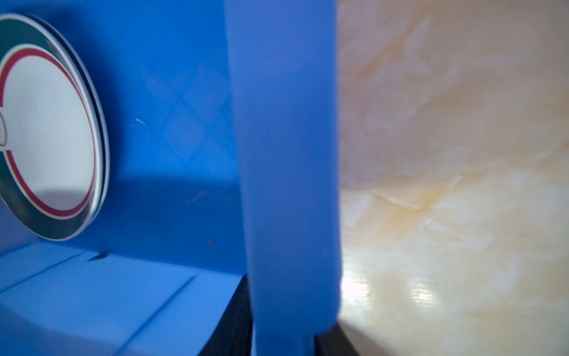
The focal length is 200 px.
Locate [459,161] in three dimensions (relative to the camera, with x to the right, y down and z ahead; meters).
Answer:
(0.099, -0.004, 0.108)

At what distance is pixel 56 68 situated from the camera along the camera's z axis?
16.8cm

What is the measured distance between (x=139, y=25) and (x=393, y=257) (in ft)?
0.753

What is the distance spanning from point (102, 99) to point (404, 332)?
0.280 m

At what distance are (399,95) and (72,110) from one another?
0.259m

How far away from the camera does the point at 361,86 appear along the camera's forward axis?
117 millimetres

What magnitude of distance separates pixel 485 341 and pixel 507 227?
6.7 cm

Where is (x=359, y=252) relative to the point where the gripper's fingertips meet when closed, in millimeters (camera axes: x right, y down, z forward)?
(56, 1, 38)

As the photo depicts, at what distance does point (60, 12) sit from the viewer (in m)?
0.164

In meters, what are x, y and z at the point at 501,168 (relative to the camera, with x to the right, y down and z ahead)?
(0.116, 0.000, 0.103)

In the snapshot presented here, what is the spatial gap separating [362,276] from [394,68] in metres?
0.123

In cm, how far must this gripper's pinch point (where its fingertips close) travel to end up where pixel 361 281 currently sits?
7.4

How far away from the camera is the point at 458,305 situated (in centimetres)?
11.9

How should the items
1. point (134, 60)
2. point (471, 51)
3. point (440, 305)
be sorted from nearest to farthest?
point (471, 51)
point (440, 305)
point (134, 60)

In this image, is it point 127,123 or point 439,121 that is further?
point 127,123

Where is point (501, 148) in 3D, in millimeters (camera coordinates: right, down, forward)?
(115, -10, 102)

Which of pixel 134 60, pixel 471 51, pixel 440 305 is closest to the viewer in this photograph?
pixel 471 51

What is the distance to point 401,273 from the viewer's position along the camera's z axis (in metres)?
0.126

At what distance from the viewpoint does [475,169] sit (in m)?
0.106

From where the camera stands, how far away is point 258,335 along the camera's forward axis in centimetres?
6.6

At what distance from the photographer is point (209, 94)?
13.9 centimetres

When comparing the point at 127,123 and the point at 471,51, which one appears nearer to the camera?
the point at 471,51

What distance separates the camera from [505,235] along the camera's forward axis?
10.7 centimetres

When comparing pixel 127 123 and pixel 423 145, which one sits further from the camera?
pixel 127 123

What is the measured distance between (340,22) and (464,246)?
139 millimetres

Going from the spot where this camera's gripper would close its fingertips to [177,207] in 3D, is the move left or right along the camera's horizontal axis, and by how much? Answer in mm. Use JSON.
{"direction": "left", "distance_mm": 82}

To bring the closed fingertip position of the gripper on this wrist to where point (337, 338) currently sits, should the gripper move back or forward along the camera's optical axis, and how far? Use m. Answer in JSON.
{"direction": "back", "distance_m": 0.035}
